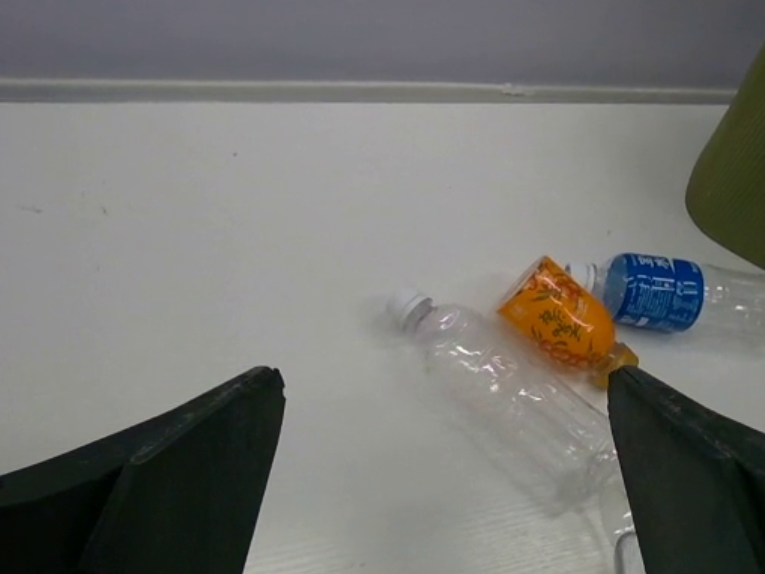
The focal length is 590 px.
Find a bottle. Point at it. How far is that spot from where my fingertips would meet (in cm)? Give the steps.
Where the fingertips would meet: at (445, 374), depth ≈ 14.9 cm
Bottle: at (653, 293), depth ≈ 49.6 cm
Forward = object depth - fingertip depth = 49.6 - 14.9 = 34.7 cm
Right of the fingertips ≈ 16.1 cm
Down from the fingertips ≈ -3.0 cm
Straight-line distance = √(forward² + right² + down²) = √(34.7² + 16.1² + (-3.0)²) = 38.4 cm
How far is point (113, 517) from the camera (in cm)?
7.8
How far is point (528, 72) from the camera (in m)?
0.705
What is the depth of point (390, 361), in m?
0.477
